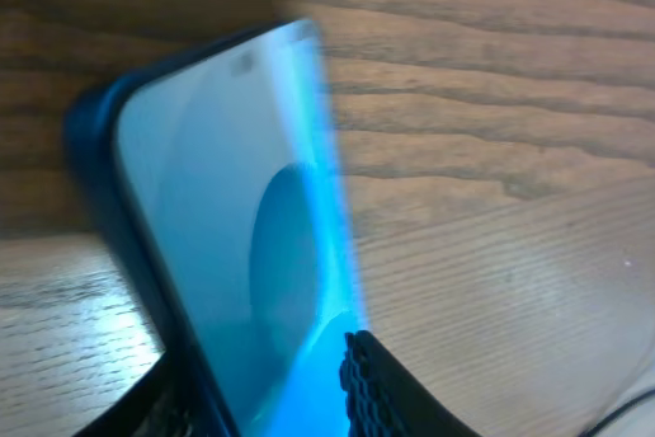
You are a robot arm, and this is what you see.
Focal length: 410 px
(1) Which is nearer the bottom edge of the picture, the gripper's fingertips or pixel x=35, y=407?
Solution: pixel x=35, y=407
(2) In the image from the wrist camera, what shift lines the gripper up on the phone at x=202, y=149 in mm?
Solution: 16 mm to the left and 42 mm up
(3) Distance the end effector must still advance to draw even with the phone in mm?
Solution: 23 mm
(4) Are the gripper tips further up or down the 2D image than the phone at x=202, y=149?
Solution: down
